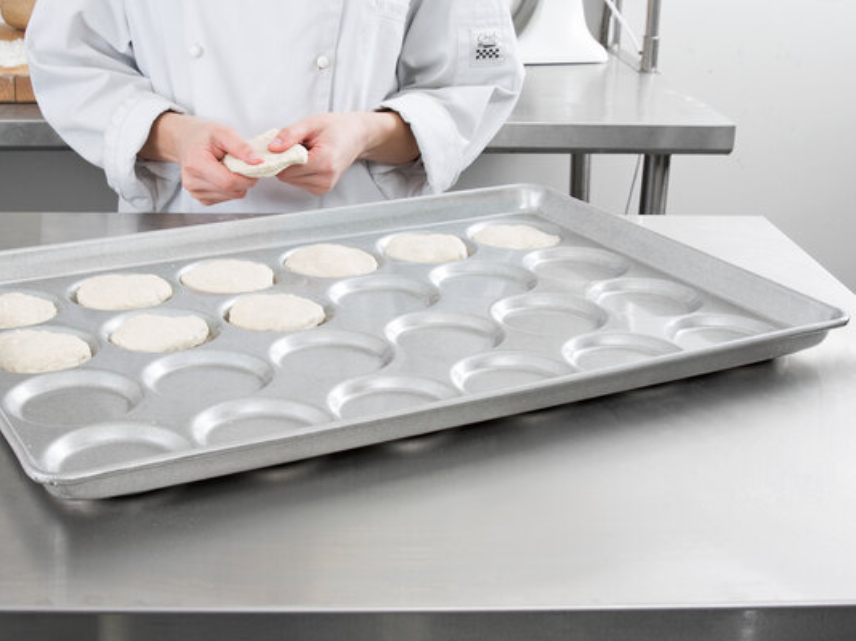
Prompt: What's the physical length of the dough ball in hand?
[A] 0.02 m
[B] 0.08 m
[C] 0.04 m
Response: B

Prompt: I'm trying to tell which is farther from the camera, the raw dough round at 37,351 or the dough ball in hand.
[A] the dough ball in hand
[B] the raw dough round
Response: A

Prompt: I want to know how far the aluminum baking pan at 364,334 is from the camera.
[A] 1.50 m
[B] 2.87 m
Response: A

